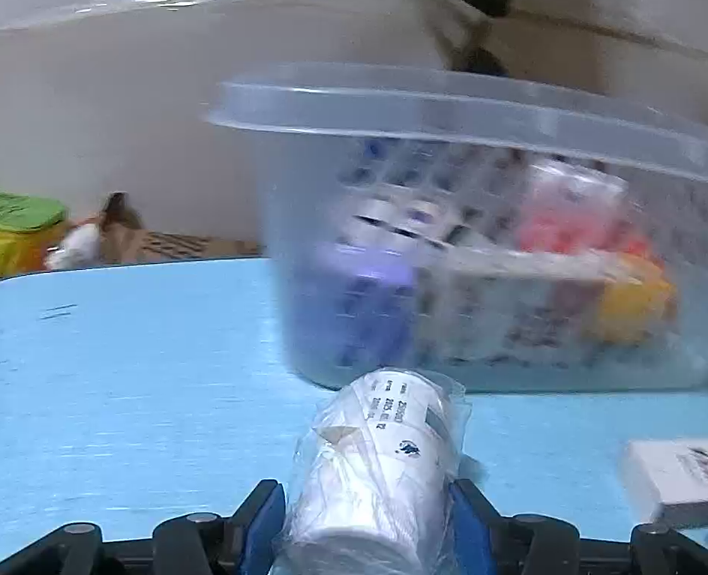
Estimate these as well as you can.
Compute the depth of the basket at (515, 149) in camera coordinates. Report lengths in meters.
0.182 m
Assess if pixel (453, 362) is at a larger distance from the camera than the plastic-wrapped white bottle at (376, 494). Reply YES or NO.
YES
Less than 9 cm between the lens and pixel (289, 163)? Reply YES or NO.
NO
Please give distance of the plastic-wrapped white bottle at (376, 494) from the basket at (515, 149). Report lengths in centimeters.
12.2 cm
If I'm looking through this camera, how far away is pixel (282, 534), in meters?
0.126 m
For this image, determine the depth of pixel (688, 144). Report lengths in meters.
0.177 m
